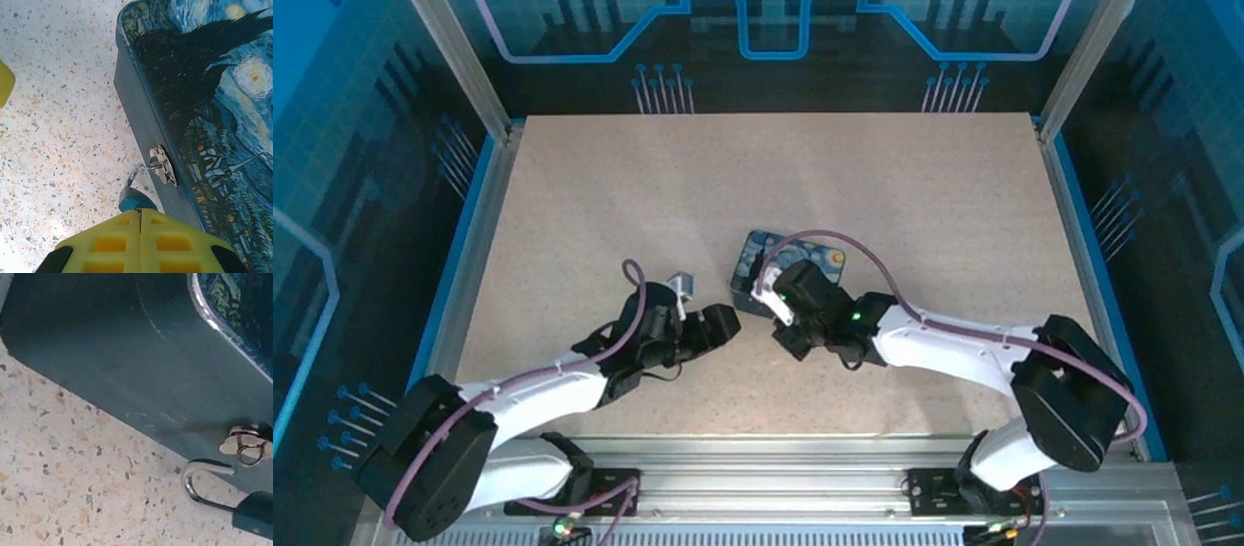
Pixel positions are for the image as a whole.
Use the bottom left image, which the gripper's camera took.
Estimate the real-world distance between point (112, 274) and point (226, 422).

I get 6.5 centimetres.

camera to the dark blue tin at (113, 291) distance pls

Roughly 11.2 centimetres.

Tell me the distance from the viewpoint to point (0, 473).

Its depth is about 14.6 centimetres.

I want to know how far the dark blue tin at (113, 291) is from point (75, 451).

I get 7.1 centimetres.

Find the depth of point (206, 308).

Maybe 10.0 centimetres.

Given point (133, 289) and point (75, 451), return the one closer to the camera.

I'd say point (133, 289).

